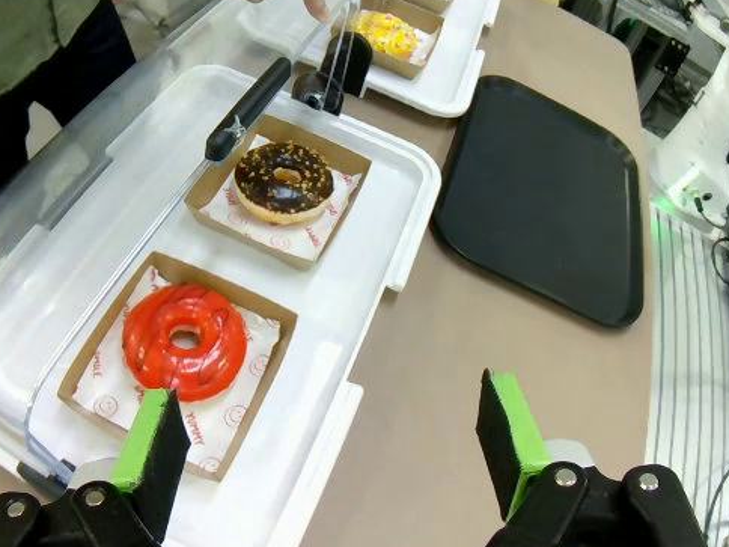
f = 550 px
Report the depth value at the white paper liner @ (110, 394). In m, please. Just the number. 0.383
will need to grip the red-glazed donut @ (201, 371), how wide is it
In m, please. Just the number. 0.092
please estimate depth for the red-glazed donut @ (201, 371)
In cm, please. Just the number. 38.5
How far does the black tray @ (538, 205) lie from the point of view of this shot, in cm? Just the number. 58.8
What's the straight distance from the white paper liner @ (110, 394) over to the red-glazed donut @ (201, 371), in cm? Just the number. 7.3
